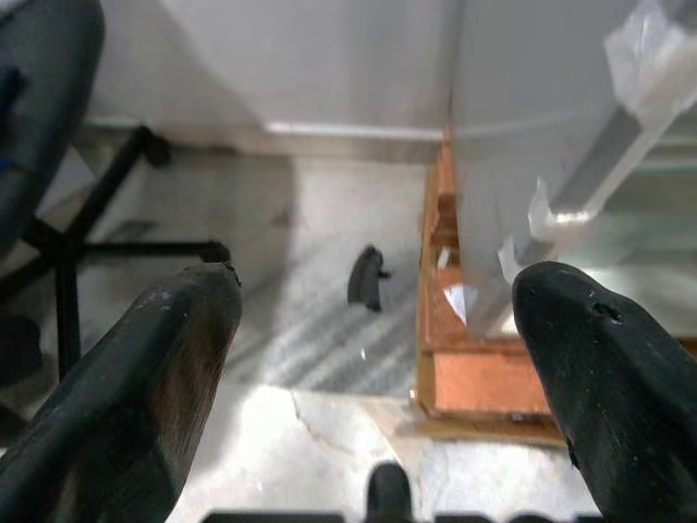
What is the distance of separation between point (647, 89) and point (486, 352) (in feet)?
1.885

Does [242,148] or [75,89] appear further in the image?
[242,148]

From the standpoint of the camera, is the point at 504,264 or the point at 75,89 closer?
the point at 504,264

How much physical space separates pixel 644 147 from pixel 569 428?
0.574ft

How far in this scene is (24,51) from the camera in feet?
1.577

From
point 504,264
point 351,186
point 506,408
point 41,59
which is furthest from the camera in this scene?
point 351,186

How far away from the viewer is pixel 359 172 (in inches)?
37.09

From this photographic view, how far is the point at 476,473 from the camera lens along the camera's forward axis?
0.696 m

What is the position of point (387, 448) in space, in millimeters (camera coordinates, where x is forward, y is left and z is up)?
(727, -55, -307)

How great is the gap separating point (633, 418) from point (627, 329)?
1.3 cm

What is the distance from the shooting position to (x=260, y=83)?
81.0 cm

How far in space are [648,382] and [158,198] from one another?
102.1 cm

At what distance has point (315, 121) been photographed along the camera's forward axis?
34.61 inches

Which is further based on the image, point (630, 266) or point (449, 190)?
point (449, 190)

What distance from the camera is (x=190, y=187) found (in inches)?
37.94

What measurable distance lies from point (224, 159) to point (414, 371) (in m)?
0.611

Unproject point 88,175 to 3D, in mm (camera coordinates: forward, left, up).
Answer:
(981, 591, 191)

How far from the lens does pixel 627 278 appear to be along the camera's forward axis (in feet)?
1.796

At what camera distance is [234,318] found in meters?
0.102

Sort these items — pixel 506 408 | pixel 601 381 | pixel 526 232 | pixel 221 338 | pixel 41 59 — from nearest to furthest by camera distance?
pixel 601 381 → pixel 221 338 → pixel 526 232 → pixel 41 59 → pixel 506 408

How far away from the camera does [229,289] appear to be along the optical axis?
9.6cm

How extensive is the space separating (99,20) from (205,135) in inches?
15.74

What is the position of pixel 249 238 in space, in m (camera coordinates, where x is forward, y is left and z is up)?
(0.908, 0.212, 0.048)
